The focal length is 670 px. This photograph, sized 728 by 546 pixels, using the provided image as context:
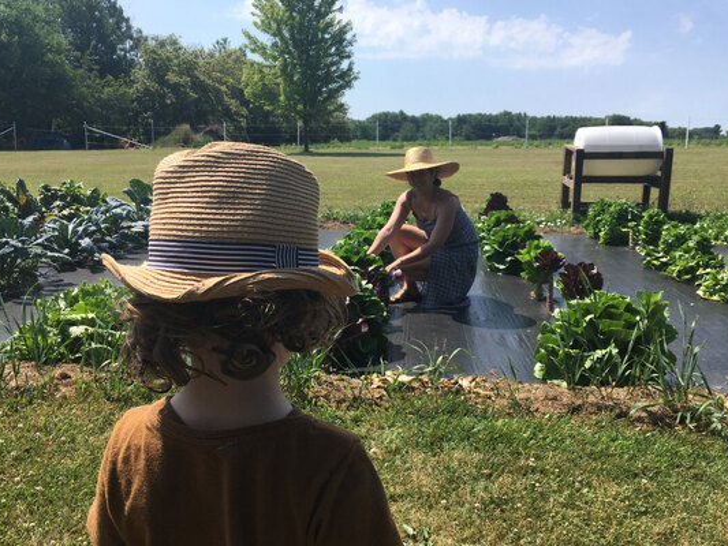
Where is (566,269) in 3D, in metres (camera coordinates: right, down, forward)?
(1.48, -0.03, 4.89)

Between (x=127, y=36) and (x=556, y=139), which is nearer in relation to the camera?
(x=556, y=139)

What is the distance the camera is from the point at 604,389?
11.8ft

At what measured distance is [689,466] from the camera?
118 inches

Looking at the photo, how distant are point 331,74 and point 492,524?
48.6m

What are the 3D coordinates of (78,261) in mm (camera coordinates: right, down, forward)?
(-3059, -125, 7181)

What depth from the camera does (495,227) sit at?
7901 mm

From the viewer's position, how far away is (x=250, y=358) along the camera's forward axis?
3.89ft

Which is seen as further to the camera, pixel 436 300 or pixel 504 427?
pixel 436 300

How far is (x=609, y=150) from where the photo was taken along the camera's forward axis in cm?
1125

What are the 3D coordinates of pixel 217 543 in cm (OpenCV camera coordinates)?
(-27, 49, 122)

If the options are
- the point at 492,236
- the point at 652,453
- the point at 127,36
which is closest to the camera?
the point at 652,453

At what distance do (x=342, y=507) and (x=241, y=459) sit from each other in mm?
190

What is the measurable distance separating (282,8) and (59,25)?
33.2 metres

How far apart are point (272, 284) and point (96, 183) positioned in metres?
19.5

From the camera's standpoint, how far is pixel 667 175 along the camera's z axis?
36.7 ft

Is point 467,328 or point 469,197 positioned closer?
point 467,328

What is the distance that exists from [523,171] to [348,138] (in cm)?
3084

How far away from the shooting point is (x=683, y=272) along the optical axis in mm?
6604

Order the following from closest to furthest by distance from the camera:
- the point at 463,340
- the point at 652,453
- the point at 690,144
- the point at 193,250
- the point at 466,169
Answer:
the point at 193,250 → the point at 652,453 → the point at 463,340 → the point at 466,169 → the point at 690,144

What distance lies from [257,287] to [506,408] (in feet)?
8.52

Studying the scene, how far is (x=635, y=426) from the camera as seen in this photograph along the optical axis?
3.33m

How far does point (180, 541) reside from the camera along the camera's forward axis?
1.24 m
